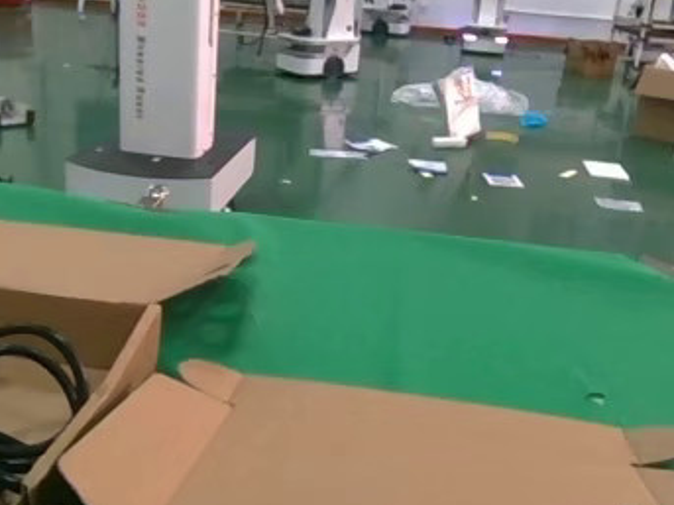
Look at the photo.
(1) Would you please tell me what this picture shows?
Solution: Open cardboard boxes rest on a green surface in a workshop, with white wheeled machines and scattered litter on the shiny green floor behind.
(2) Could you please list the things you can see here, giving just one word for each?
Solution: Boxes, cable, robots, floor, litter, plastic
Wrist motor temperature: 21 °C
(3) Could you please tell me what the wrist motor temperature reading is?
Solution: It is 21 °C.
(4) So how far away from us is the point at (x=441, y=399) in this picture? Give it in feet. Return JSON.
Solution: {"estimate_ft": 1.7}
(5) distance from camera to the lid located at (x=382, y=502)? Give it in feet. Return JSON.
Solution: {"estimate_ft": 1.2}
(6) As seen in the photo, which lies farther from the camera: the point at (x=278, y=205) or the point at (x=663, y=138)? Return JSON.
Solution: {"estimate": "point at (x=663, y=138)"}
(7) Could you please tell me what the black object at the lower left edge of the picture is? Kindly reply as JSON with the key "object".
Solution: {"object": "coiled black cable"}
